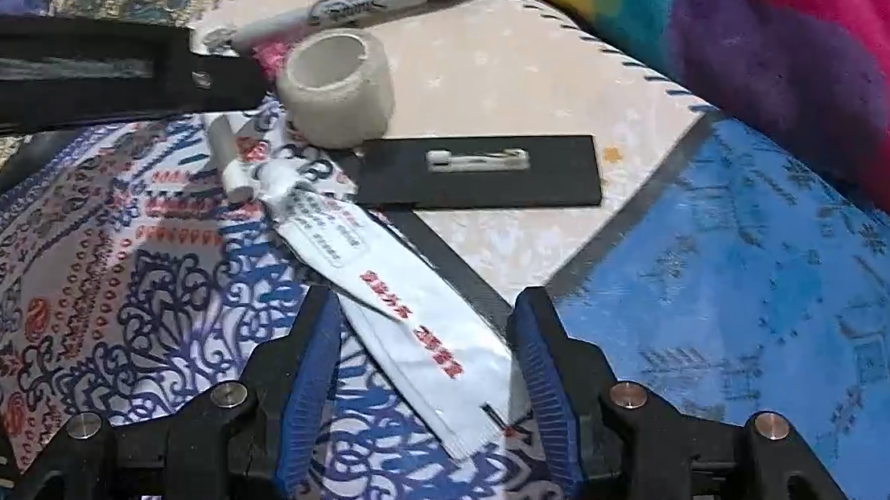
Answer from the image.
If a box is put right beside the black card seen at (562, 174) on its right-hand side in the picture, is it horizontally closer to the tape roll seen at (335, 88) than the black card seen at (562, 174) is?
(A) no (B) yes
(A)
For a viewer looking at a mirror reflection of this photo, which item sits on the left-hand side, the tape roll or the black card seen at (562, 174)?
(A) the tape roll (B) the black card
(B)
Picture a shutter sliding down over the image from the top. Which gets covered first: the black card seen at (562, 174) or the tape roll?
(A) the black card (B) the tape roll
(B)
